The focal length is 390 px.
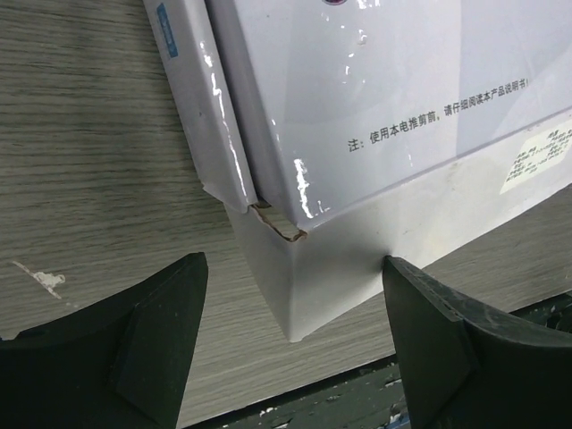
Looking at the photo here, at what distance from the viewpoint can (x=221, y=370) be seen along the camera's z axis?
0.213 metres

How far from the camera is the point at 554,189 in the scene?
0.197 m

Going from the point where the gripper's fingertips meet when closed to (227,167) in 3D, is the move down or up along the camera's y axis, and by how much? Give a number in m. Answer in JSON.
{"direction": "up", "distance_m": 0.032}

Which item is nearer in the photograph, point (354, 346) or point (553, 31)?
point (553, 31)

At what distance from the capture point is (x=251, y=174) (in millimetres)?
112

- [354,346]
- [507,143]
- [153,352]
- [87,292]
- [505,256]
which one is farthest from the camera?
[505,256]

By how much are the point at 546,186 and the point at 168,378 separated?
0.622ft

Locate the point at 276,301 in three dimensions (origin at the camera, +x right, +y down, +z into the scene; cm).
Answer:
(-0.3, 3.1, 13.7)

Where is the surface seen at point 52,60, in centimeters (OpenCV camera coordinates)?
(-8.3, -5.5, 14.0)

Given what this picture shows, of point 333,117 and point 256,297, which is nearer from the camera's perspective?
point 333,117

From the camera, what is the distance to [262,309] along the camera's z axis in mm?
215

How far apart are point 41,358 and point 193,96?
8.4 centimetres

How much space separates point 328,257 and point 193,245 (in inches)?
3.44

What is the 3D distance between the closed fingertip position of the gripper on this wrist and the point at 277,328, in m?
0.088

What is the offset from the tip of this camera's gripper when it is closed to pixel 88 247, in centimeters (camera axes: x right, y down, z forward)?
(-8.5, -0.5, 1.4)

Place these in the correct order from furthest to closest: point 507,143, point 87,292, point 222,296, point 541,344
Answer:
1. point 222,296
2. point 87,292
3. point 507,143
4. point 541,344

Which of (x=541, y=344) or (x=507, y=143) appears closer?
(x=541, y=344)

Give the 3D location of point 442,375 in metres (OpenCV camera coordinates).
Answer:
(0.037, 0.038, 0.088)

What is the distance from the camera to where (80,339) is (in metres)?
0.069

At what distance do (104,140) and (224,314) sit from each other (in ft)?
0.338

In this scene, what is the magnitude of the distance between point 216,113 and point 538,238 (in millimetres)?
339

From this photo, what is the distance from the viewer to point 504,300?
0.337 m

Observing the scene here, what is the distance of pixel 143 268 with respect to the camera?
0.581 ft

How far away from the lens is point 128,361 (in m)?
0.085

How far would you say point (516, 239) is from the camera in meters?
0.317

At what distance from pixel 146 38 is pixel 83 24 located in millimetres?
21

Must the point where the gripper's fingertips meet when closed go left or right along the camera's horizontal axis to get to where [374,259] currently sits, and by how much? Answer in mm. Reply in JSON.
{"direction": "right", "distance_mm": 28}
